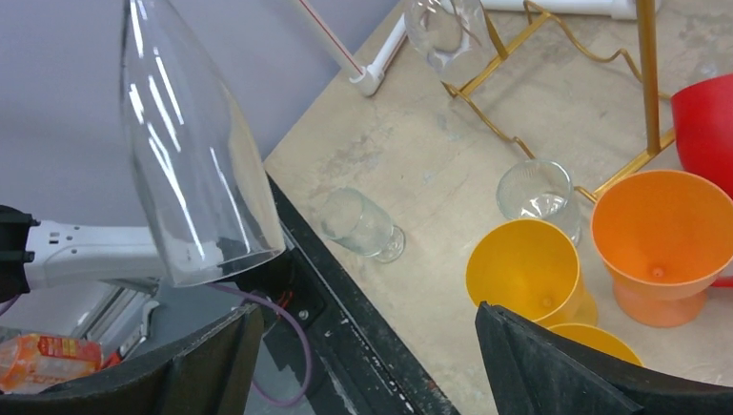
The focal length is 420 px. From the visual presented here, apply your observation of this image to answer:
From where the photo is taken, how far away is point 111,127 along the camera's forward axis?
0.678m

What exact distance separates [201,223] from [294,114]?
0.689m

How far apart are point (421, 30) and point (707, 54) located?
338 millimetres

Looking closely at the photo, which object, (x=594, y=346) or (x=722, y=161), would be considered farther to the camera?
(x=722, y=161)

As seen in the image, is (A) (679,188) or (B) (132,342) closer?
(A) (679,188)

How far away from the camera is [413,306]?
524mm

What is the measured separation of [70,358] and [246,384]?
875 millimetres

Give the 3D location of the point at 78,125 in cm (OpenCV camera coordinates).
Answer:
(-44.7, -12.7, 65.0)

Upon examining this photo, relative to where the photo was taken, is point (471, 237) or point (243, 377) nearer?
point (243, 377)

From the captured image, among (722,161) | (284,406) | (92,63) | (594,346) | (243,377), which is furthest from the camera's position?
(92,63)

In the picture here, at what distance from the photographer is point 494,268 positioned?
1.142 ft

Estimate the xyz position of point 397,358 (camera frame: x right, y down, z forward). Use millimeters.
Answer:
(38, 187, 508)

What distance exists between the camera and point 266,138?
2.755 feet

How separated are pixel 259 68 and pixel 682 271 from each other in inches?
27.49

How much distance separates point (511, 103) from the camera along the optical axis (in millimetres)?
568

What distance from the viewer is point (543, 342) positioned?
90 mm

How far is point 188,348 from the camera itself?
0.295 feet

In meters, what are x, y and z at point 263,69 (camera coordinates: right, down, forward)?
(-0.188, -0.252, 0.766)

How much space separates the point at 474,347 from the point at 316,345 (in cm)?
22.6

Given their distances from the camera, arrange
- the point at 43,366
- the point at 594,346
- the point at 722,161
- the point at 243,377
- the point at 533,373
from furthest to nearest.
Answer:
1. the point at 43,366
2. the point at 722,161
3. the point at 594,346
4. the point at 243,377
5. the point at 533,373

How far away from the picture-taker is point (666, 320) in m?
0.362

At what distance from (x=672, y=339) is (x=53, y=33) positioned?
82.3 cm

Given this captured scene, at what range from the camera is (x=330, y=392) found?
1.745 ft
